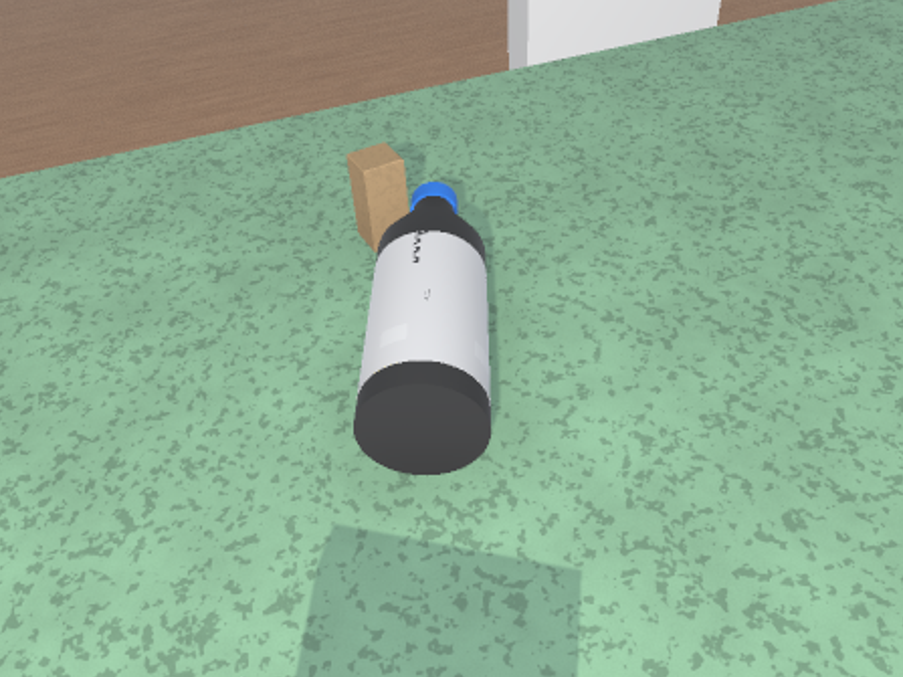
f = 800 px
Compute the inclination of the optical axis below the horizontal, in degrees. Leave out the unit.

42

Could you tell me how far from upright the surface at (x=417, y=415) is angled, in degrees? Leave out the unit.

0

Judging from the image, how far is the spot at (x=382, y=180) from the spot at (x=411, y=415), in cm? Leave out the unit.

19.4

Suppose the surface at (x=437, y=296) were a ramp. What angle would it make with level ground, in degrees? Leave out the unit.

14

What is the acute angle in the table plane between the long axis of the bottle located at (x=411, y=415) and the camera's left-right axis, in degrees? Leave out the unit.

89

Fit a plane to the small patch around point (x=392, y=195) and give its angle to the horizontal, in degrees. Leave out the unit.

90

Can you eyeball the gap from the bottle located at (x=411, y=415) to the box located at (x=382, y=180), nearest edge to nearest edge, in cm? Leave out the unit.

0.4

